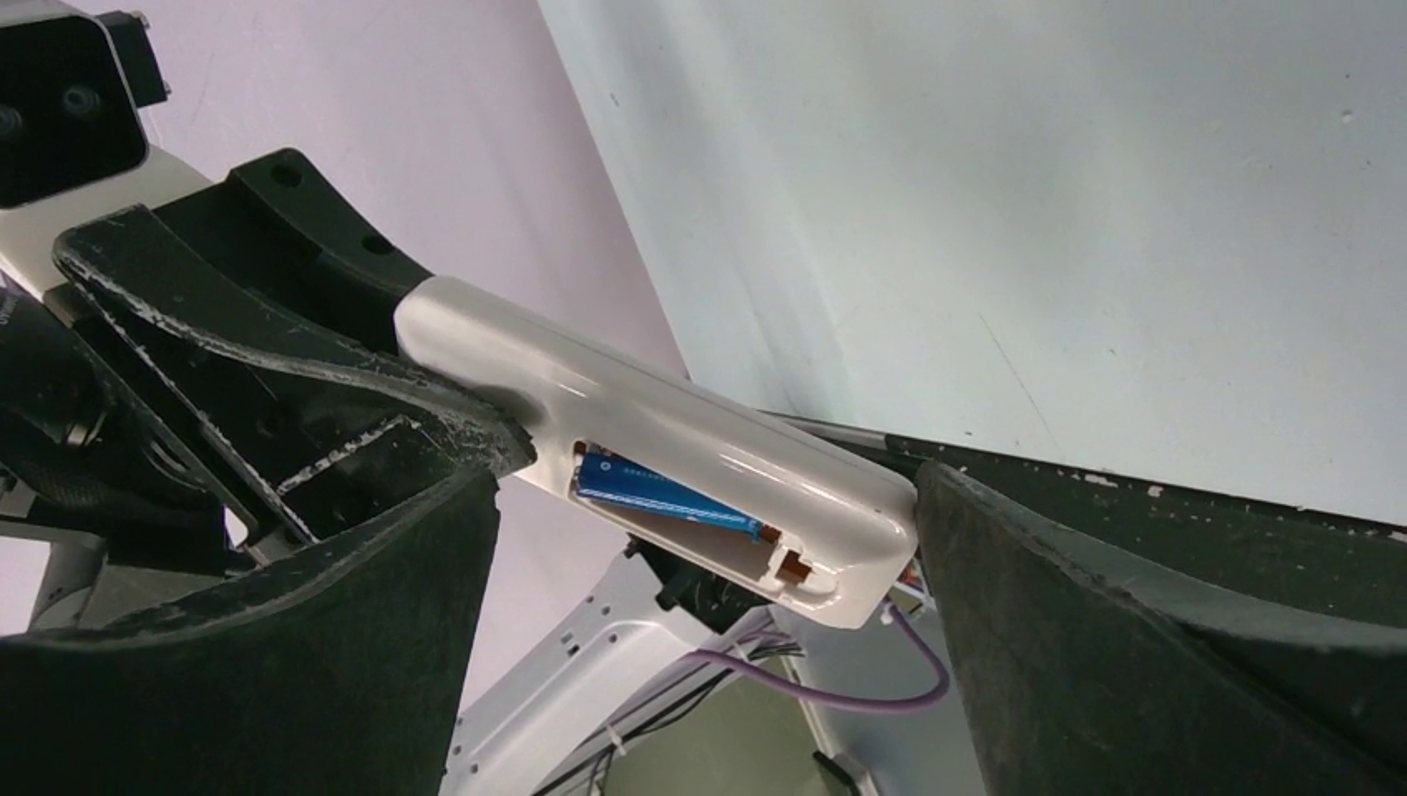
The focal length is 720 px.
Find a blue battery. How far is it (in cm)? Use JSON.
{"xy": [618, 481], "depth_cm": 16.0}
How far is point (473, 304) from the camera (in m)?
0.163
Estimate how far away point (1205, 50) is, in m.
0.196
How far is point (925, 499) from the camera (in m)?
0.145
